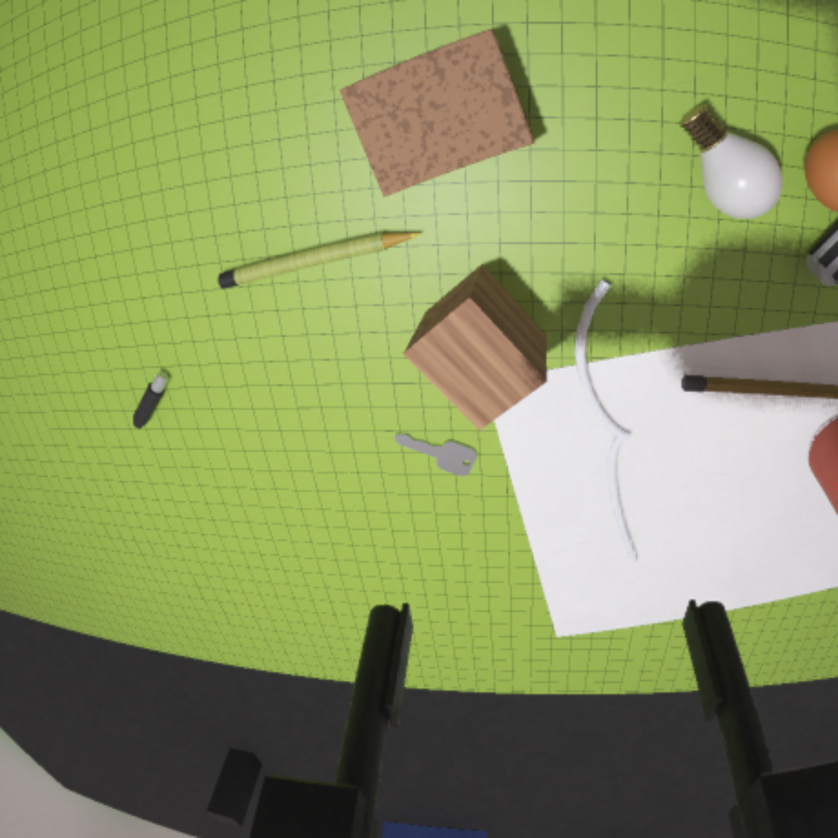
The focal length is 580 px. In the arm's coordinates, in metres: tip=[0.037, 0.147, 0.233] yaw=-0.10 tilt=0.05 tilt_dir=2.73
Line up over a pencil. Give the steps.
Pencil: at (769, 387)
Where the gripper would land: (547, 321)
Error right in the image ≈ 0.129 m
Error up in the image ≈ -0.028 m
Image right, in the arm's axes = (cos(yaw), sin(yaw)) = (cos(-0.10), sin(-0.10)) = (0.995, -0.100)
Image up, in the arm's axes = (-sin(yaw), cos(yaw)) = (0.100, 0.995)
Move = error right × image right + error up × image up = 0.129 × (0.995, -0.100) + (-0.028) × (0.100, 0.995) = (0.126, -0.041) m
Target = tip + move = (0.037, 0.147) + (0.126, -0.041) = (0.163, 0.106) m
Length of the move = √(0.126² + (-0.041)²) = 0.133 m
Lined up to begin with (within 0.02 m)? 0.133 ≥ 0.02, so no
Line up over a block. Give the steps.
Block: at (480, 348)
Where the gripper would land: (547, 321)
Error right in the image ≈ -0.031 m
Error up in the image ≈ 0.008 m, after correcting for the viewing angle (in raw pixels, the point is below the landing spot)
Image right, in the arm's axes = (cos(yaw), sin(yaw)) = (cos(-0.10), sin(-0.10)) = (0.995, -0.100)
Image up, in the arm's axes = (-sin(yaw), cos(yaw)) = (0.100, 0.995)
Move = error right × image right + error up × image up = -0.031 × (0.995, -0.100) + 0.008 × (0.100, 0.995) = (-0.030, 0.011) m
Target = tip + move = (0.037, 0.147) + (-0.030, 0.011) = (0.007, 0.158) m
Length of the move = √((-0.030)² + 0.011²) = 0.032 m
Lined up to begin with (within 0.02 m)? 0.032 ≥ 0.02, so no
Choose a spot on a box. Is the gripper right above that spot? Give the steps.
Box: at (438, 112)
Where the gripper would land: (547, 321)
Error right in the image ≈ -0.050 m
Error up in the image ≈ 0.112 m
Image right, in the arm's axes = (cos(yaw), sin(yaw)) = (cos(-0.10), sin(-0.10)) = (0.995, -0.100)
Image up, in the arm's axes = (-sin(yaw), cos(yaw)) = (0.100, 0.995)
Move = error right × image right + error up × image up = -0.050 × (0.995, -0.100) + 0.112 × (0.100, 0.995) = (-0.039, 0.116) m
Target = tip + move = (0.037, 0.147) + (-0.039, 0.116) = (-0.002, 0.263) m
Length of the move = √((-0.039)² + 0.116²) = 0.122 m
Lined up (within 0.02 m)? 0.122 ≥ 0.02, so no
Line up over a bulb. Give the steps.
Bulb: at (733, 168)
Where the gripper would land: (547, 321)
Error right in the image ≈ 0.080 m
Error up in the image ≈ 0.092 m
Image right, in the arm's axes = (cos(yaw), sin(yaw)) = (cos(-0.10), sin(-0.10)) = (0.995, -0.100)
Image up, in the arm's axes = (-sin(yaw), cos(yaw)) = (0.100, 0.995)
Move = error right × image right + error up × image up = 0.080 × (0.995, -0.100) + 0.092 × (0.100, 0.995) = (0.089, 0.084) m
Target = tip + move = (0.037, 0.147) + (0.089, 0.084) = (0.126, 0.231) m
Length of the move = √(0.089² + 0.084²) = 0.122 m
Lined up to begin with (within 0.02 m)? 0.122 ≥ 0.02, so no
